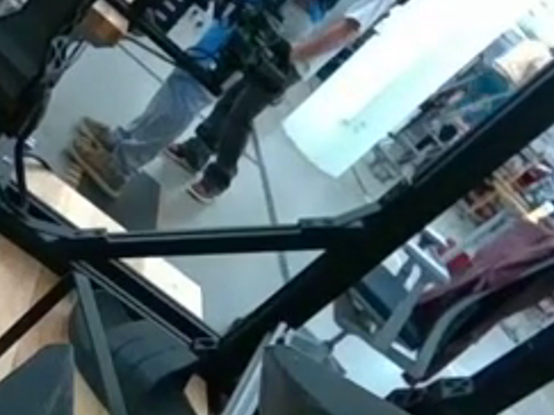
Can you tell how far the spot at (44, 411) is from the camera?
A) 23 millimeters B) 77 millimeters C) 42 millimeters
B
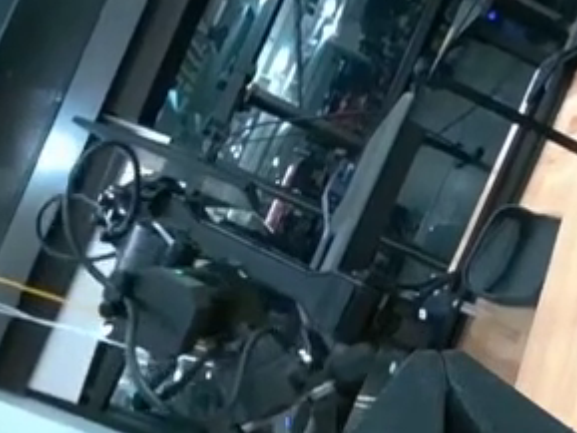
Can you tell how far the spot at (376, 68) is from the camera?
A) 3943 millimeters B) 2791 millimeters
A
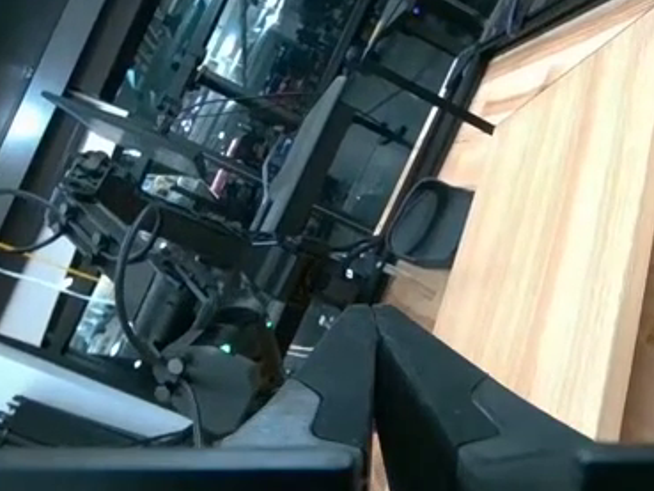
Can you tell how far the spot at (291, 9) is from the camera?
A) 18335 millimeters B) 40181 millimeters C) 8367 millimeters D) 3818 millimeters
D
